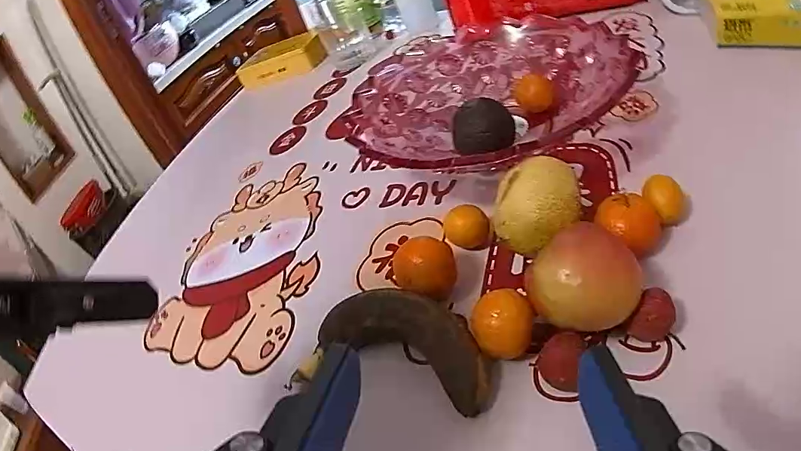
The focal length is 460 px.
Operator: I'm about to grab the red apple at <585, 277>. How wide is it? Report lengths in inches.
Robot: Approx. 2.4 inches
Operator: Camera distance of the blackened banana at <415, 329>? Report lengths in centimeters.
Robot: Approx. 27.7 centimeters
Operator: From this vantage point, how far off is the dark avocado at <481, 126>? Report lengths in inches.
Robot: Approx. 15.0 inches
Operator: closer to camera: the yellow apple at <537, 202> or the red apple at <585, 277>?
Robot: The red apple
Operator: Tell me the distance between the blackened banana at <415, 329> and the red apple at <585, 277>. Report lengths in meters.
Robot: Approx. 0.109 meters
